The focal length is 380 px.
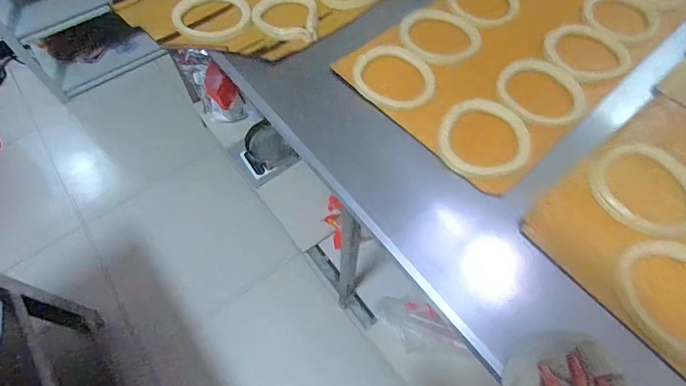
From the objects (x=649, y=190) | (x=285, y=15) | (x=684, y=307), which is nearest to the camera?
(x=684, y=307)

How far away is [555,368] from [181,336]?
135.9 centimetres

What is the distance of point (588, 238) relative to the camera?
0.597 meters

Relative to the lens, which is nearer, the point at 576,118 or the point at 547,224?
the point at 547,224

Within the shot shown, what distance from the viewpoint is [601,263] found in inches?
22.70

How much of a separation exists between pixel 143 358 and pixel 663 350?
141.6 centimetres

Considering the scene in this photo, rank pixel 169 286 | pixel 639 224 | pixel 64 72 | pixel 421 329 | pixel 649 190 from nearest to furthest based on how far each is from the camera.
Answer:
pixel 639 224 → pixel 649 190 → pixel 421 329 → pixel 169 286 → pixel 64 72

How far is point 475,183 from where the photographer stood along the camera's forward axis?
25.31 inches

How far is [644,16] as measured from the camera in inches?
33.88

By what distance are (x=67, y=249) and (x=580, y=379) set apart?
177.4 cm

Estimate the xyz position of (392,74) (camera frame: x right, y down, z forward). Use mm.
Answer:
(97, -238, 758)

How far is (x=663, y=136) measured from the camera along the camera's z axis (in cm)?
70.9

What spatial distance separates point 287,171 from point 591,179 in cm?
102.7

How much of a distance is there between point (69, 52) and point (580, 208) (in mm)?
2624

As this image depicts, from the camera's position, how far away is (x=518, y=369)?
49.7 centimetres

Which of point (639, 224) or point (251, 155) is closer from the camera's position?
point (639, 224)

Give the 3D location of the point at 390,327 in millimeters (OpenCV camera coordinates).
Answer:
(141, 401, 1186)

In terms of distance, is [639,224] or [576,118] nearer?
[639,224]

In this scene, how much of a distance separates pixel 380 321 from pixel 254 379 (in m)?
0.530

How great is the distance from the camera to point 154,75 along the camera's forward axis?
7.592 ft

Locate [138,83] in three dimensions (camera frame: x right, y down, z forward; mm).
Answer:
(-1258, -678, 2281)

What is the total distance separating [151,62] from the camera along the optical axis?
227.5cm

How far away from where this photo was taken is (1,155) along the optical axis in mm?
2092
